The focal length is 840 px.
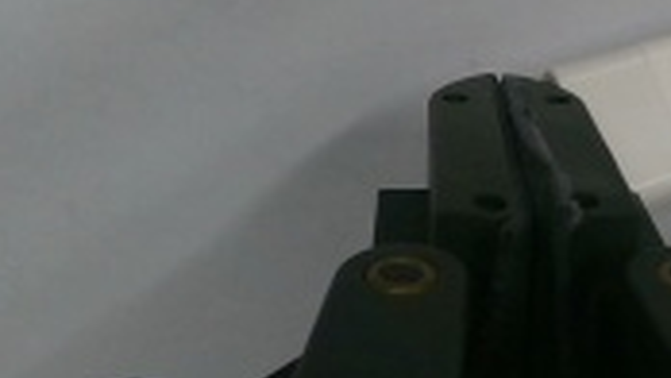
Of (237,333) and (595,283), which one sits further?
(237,333)

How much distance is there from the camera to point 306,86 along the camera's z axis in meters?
0.117

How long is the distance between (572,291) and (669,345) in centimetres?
1.4

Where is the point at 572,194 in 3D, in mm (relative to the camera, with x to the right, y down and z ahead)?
(22, 1, 77)

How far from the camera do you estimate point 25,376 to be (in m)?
0.109

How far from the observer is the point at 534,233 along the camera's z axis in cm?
8.1

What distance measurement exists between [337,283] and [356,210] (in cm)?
4.2

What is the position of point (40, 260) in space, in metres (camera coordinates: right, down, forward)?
(-0.037, 0.009, 0.112)

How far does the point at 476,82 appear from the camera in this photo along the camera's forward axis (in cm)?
10.8

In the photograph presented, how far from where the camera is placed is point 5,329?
0.111m

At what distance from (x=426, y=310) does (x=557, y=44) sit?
6.5 centimetres

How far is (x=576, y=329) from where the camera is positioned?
77mm

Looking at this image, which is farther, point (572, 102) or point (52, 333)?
point (52, 333)

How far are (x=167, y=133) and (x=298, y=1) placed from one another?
0.026 m

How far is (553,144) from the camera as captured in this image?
8.4 cm

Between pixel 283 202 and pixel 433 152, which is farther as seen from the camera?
pixel 283 202

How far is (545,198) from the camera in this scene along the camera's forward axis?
81 millimetres

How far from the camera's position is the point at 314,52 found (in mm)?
118

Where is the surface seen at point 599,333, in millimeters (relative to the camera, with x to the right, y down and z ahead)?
(25, 14, 77)
